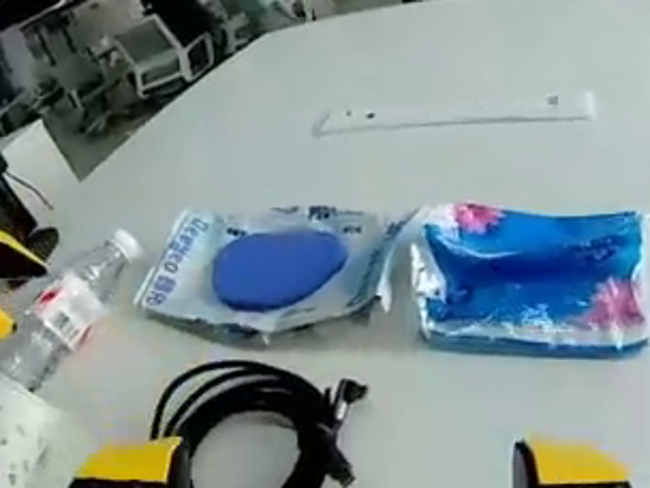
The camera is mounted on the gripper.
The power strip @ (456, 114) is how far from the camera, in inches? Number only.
16.9
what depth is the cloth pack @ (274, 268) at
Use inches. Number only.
12.6
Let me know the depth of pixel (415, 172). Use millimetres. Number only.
375
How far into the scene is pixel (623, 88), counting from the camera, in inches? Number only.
14.8
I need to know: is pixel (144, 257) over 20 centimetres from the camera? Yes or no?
Yes
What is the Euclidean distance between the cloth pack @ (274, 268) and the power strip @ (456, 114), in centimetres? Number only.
24.8
